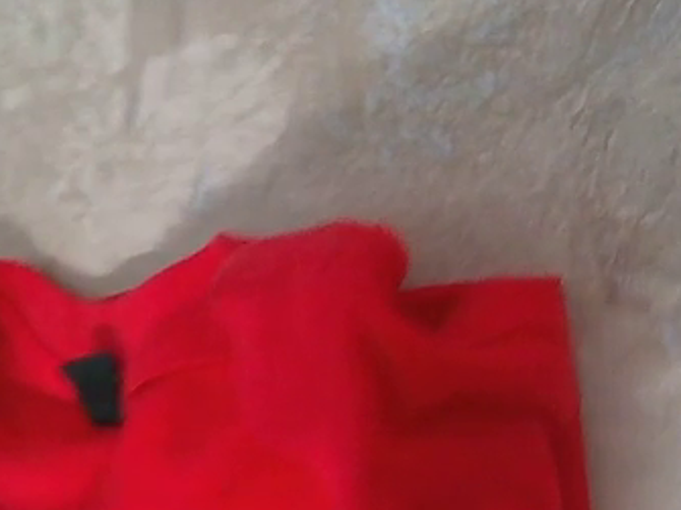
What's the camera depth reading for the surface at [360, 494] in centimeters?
11.3 cm
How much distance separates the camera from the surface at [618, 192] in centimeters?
12.0 cm
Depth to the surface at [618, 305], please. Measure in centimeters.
12.1 cm
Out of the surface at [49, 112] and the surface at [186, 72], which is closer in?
the surface at [186, 72]
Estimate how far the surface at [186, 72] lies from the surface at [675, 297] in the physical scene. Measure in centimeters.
10.4 cm
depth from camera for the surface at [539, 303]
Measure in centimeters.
12.3 cm
